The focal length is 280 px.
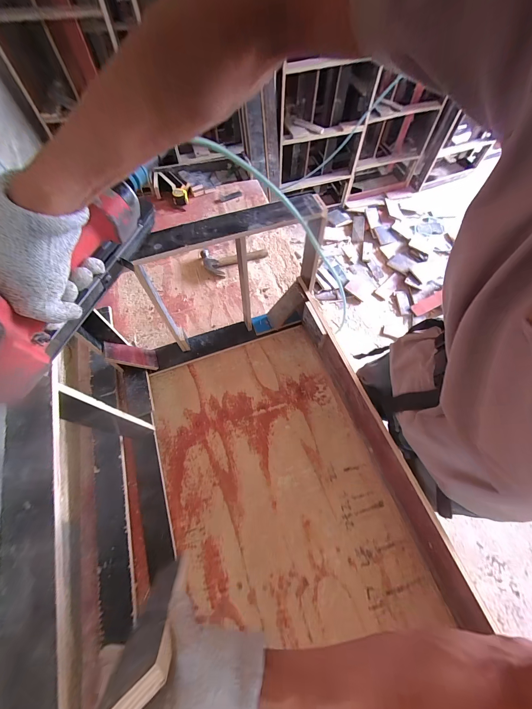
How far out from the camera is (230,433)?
0.750 metres

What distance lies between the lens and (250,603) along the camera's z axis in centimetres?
58.7

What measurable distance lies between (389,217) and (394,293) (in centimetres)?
67.3

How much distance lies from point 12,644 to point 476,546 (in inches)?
60.09

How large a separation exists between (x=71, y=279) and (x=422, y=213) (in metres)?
2.517

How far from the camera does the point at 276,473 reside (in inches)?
27.64

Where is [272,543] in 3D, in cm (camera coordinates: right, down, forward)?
(1.4, 43.9, 63.7)

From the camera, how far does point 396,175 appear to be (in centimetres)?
223.5

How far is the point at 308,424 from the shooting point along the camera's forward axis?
76.0 centimetres

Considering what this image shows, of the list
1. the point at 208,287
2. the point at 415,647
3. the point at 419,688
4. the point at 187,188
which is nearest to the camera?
the point at 419,688

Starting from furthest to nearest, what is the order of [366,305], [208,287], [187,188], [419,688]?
[366,305], [187,188], [208,287], [419,688]

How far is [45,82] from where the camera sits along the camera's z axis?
1.110 m

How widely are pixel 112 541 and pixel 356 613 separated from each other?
1.826ft

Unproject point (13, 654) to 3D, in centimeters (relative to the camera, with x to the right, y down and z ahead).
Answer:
(-24.3, 28.9, 26.4)

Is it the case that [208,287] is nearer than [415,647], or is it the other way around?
[415,647]

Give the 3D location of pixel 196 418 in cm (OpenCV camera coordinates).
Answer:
(-19.5, 17.8, 76.9)

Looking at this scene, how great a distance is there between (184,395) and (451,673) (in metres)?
0.710

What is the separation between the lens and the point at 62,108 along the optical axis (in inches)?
43.50

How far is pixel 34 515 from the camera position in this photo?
31.7 centimetres

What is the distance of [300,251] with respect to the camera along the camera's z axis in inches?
80.62

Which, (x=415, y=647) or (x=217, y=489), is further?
(x=217, y=489)

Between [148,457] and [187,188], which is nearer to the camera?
[148,457]

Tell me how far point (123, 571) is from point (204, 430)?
0.341 metres
